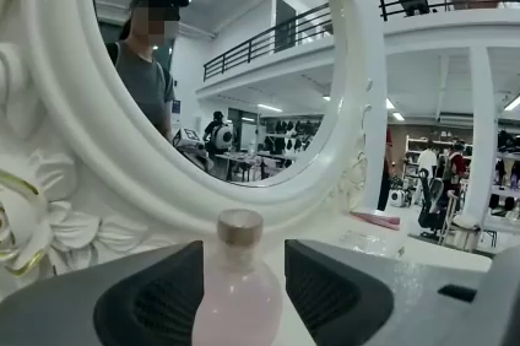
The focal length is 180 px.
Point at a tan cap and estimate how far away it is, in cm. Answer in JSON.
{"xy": [238, 226], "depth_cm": 10.7}
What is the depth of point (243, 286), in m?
0.11
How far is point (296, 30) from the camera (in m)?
3.49
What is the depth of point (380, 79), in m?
0.60
